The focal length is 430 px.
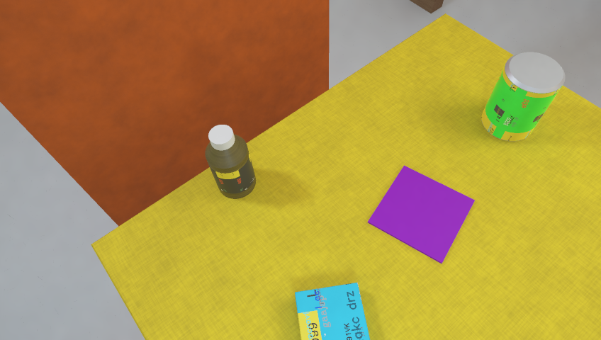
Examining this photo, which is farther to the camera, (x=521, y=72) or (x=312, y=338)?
(x=521, y=72)

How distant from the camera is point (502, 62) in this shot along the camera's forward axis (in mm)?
716

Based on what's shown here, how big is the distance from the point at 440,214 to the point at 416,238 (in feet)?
0.16

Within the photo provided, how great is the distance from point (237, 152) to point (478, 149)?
1.150ft

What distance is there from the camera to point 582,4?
6.060 ft

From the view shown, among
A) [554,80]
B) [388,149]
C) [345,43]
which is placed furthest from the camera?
[345,43]

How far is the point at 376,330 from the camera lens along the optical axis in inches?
19.62

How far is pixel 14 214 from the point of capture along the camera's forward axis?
1.43 meters

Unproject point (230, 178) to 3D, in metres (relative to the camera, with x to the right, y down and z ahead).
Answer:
(-0.090, 0.011, 0.557)

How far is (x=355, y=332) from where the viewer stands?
0.47 meters

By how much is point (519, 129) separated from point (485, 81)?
128 mm

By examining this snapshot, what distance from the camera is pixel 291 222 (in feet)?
1.90

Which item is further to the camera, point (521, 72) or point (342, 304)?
point (521, 72)

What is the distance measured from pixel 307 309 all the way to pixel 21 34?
0.61 m

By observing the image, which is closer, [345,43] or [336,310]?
[336,310]

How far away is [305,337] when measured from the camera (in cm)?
47.5

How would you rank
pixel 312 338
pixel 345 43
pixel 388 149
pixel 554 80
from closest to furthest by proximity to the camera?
pixel 312 338 → pixel 554 80 → pixel 388 149 → pixel 345 43

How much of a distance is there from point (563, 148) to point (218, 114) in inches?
29.92

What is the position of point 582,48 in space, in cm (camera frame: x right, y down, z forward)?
(112.1, -48.3, 170.6)

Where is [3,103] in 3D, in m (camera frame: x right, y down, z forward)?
(-0.499, -0.113, 0.722)

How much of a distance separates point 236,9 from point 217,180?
1.603ft

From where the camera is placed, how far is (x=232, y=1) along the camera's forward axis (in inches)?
34.96

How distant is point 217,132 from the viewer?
523mm
